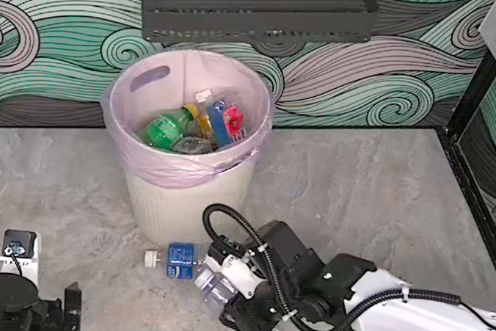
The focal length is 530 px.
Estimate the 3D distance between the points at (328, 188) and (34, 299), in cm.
76.8
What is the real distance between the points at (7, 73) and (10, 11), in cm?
15.0
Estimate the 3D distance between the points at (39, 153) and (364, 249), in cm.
71.3
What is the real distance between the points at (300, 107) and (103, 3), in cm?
50.4
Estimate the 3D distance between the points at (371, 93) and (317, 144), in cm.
17.1
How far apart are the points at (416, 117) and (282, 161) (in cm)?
35.6
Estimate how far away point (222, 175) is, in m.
0.83
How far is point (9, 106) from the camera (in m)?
1.22
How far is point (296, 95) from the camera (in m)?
1.21
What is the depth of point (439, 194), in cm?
112.4
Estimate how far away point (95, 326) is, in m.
0.93
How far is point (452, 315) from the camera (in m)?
0.51
